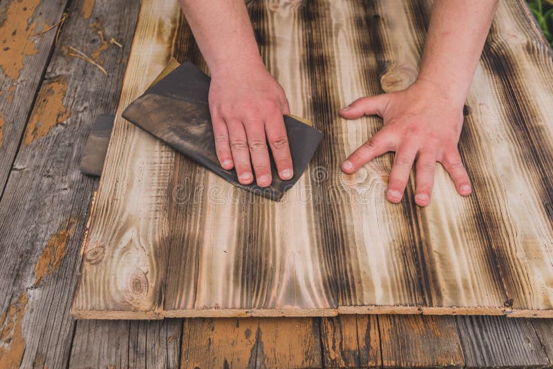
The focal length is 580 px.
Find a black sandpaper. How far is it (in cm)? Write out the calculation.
Pixel: (195, 129)
Edges: (139, 97), (305, 169)
Span in the image = √((305 - 139)² + (169 - 97)²) = 181 px
Actual span ≈ 24.5 cm
Distance from the camera = focal length × actual span / span in the image = 580 × 24.5 / 181 = 78.5 cm
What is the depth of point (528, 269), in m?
0.720
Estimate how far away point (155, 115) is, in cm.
78.7
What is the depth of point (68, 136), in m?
0.908
